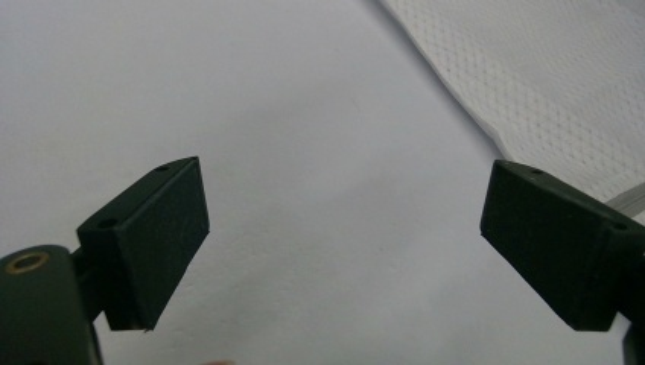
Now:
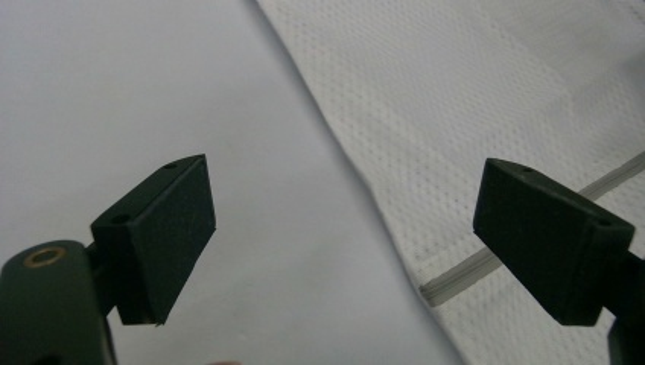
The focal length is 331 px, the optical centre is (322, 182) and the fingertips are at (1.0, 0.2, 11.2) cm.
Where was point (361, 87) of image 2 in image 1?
[483, 56]
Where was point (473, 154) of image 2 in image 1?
[591, 109]
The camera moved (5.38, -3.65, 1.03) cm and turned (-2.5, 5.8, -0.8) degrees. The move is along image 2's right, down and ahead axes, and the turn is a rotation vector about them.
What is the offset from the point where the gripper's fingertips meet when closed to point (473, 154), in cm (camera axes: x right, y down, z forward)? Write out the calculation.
In image 1: (591, 109)
Lens distortion: small
Without the rotation = (591, 109) rotated by (2.5, -5.8, 0.8) degrees = (543, 103)
Parallax in x = 543 − 473 = 70 px
Pixels from centre = 543 − 322 = 221 px
Depth = (focal length × move right − pixels from centre × move ahead) / parallax = (331 × 5.38 − 221 × 1.03) / 70 = (1780.78 − 227.63) / 70 = 1553.15 / 70 = 22.2 cm
Right of the camera = (x − centre x) × depth / focal length = (473 − 322) × 22.2 / 331 = 10.1 cm
Down from the camera = (y − centre y) × depth / focal length = (154 − 182) × 22.2 / 331 = -1.9 cm
From the fingertips = (right, down, depth) − fingertips = (10.1, -1.9, 22.2) − (1.0, 0.2, 11.2) = (9.1, -2.1, 11.0) cm
Between the fingers? no
